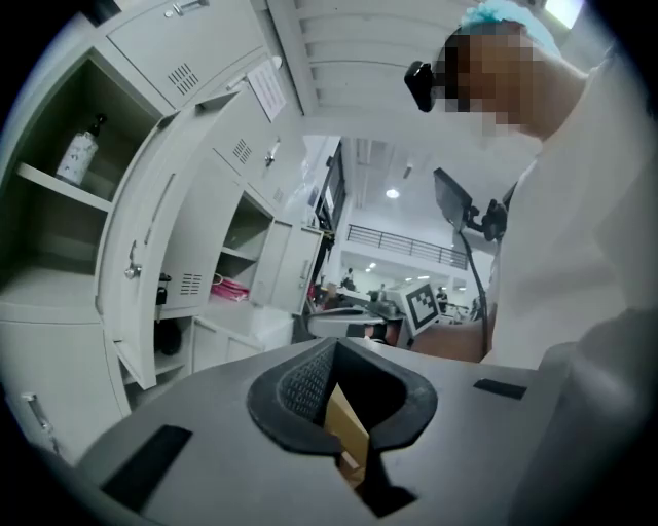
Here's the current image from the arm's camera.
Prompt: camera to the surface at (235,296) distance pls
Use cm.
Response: Around 60.8 centimeters

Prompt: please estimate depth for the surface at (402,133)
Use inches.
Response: Around 45.6 inches

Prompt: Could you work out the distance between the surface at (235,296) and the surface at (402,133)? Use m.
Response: Around 1.839 meters

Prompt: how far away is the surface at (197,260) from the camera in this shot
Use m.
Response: Around 0.373 meters

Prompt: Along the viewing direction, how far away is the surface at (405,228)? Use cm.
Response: Around 595.1 centimeters

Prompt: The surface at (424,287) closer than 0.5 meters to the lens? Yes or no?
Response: Yes

